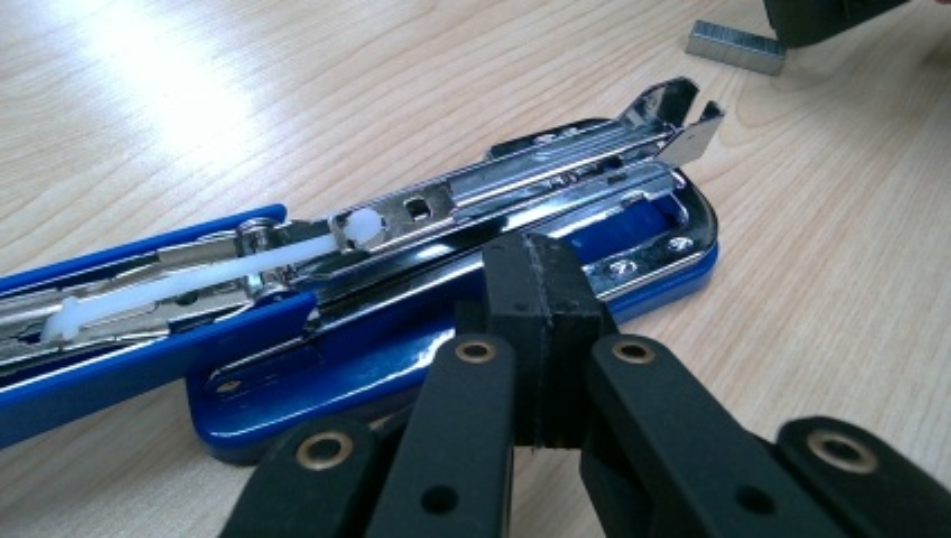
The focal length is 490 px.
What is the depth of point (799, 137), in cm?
16.9
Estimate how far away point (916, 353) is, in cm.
12.4
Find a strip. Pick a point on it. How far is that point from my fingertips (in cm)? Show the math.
Where the fingertips would meet: at (517, 301), depth ≈ 11.4 cm
Strip: at (736, 45), depth ≈ 18.8 cm
Forward = object depth - fingertip depth = 18.8 - 11.4 = 7.4 cm
Right of the fingertips ≈ 9.2 cm
Down from the fingertips ≈ -9.5 cm
Distance = sqrt(forward^2 + right^2 + down^2) = sqrt(7.4^2 + 9.2^2 + (-9.5)^2) = 15.2 cm
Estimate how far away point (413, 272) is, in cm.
10.2
